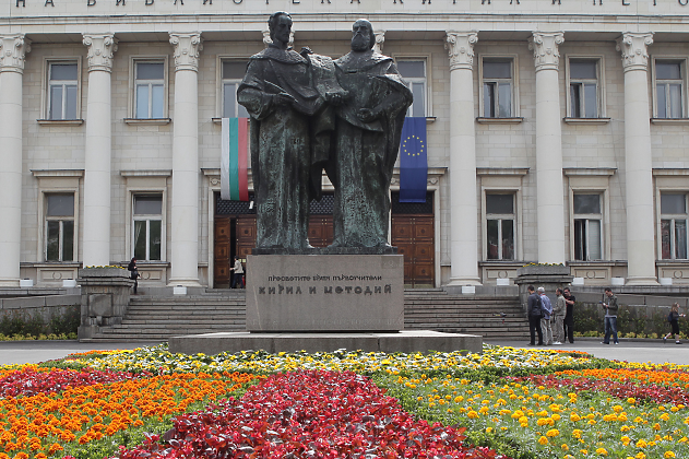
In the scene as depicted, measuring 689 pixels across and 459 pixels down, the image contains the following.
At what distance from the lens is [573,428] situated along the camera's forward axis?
4.92 m

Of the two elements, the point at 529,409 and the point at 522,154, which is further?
the point at 522,154

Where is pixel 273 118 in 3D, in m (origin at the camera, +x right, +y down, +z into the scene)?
(-1.11, -1.73, 11.54)

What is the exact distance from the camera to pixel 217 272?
109 ft

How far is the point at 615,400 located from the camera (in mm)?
6465

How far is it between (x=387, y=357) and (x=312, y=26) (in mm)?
24673

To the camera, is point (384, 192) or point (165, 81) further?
point (165, 81)

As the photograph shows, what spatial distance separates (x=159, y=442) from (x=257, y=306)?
6601 millimetres

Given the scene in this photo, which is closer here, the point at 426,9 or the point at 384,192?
the point at 384,192

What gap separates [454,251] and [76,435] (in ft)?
90.7

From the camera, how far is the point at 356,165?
38.0ft

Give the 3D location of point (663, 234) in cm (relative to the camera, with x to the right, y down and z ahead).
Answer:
(1428, 24, 3332)

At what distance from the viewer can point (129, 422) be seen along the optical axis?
17.1 ft

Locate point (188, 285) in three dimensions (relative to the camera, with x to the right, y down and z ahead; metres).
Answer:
(-6.57, 2.37, 30.65)

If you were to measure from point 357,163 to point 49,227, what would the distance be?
2517 cm

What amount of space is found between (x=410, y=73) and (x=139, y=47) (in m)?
12.3

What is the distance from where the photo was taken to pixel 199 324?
2430cm

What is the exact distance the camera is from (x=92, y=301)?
24.8m

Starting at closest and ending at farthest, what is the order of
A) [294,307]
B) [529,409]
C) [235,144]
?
[529,409]
[294,307]
[235,144]

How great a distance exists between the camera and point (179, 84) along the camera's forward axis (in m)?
31.9

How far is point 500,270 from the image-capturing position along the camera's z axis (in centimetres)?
3259

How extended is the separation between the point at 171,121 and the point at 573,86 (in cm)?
1829

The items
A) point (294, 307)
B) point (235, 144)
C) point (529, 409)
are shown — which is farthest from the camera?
point (235, 144)
